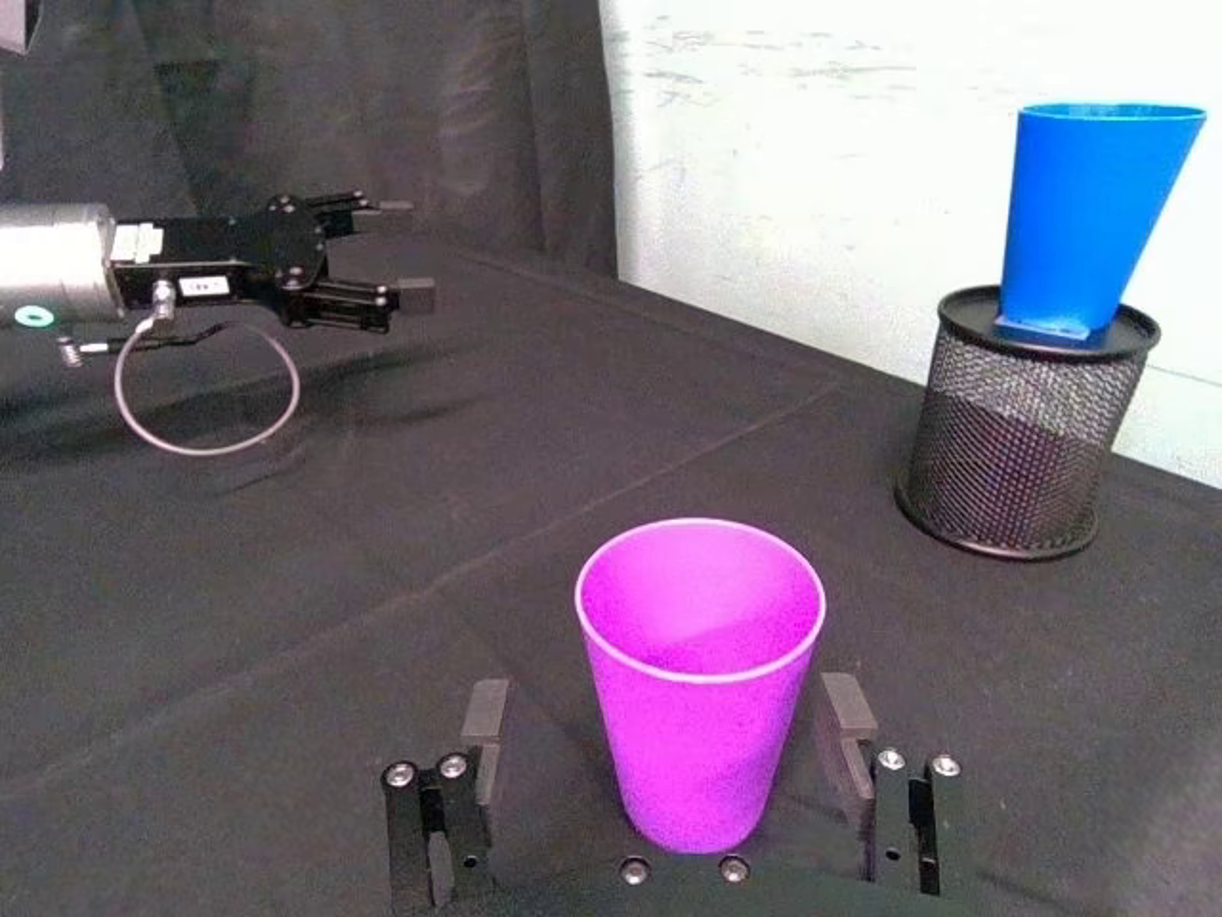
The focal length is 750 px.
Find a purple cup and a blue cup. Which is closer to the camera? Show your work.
Purple cup: at (697, 610), depth ≈ 22.9 cm
Blue cup: at (1096, 167), depth ≈ 27.2 cm
Compare the depths: 22.9 < 27.2
Closer: purple cup
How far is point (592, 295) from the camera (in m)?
0.67
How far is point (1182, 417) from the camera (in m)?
0.61
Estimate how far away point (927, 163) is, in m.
0.71
